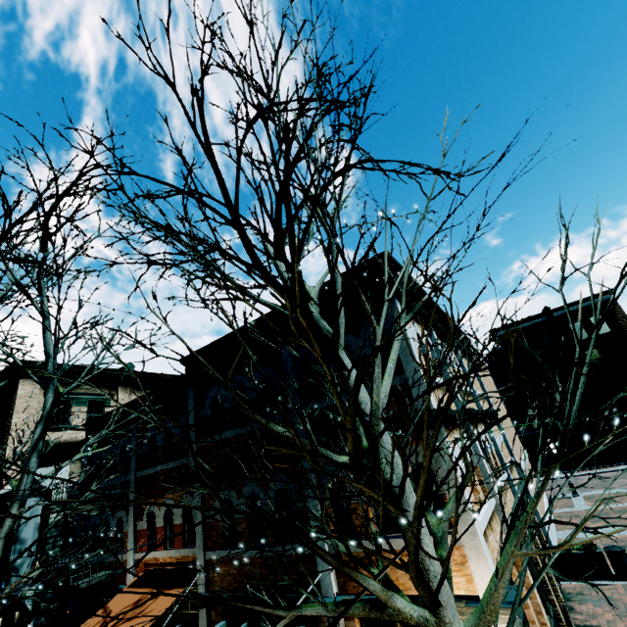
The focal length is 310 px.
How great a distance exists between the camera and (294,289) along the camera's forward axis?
319cm

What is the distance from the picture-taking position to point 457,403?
27.6 feet

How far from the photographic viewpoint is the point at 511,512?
71.2 inches

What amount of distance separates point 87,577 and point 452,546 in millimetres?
14215

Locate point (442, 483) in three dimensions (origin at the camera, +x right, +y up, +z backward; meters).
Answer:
(0.76, -1.01, -1.86)

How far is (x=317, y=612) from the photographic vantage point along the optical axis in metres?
2.21

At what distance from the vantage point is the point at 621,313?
30469 mm

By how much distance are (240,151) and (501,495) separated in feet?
10.5

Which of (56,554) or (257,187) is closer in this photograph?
(257,187)

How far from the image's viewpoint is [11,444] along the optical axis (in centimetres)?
1593

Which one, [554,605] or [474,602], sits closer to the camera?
[474,602]

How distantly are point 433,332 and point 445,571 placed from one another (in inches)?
299

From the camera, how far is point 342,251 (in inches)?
82.9

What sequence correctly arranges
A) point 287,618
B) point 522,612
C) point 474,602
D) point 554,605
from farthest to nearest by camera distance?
point 554,605 > point 522,612 > point 474,602 > point 287,618

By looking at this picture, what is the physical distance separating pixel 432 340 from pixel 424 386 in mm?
3396

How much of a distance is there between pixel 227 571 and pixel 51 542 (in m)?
9.39

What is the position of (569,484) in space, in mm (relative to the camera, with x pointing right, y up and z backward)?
(17799, -11878, -21781)

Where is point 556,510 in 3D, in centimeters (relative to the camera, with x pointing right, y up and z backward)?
(1514, -1228, -1950)

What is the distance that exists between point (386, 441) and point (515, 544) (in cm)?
110

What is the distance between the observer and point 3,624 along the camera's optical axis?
1257 cm

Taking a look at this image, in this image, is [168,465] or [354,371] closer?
[354,371]

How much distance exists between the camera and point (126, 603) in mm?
8789

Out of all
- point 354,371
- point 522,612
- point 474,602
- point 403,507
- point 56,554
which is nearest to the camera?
point 403,507
